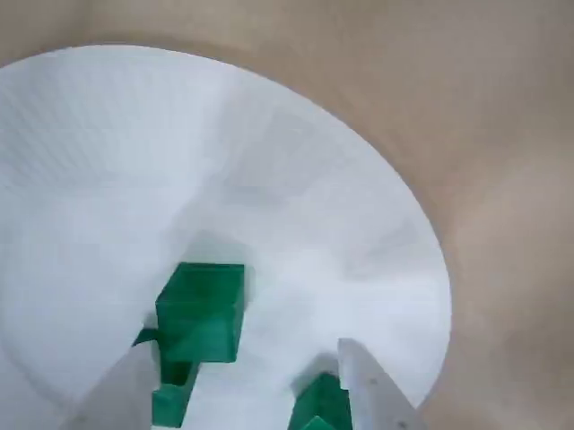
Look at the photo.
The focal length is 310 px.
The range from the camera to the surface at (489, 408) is 15 centimetres.
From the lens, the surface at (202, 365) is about 14 centimetres away.
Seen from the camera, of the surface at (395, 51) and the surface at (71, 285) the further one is the surface at (71, 285).
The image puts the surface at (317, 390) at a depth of 13 centimetres.
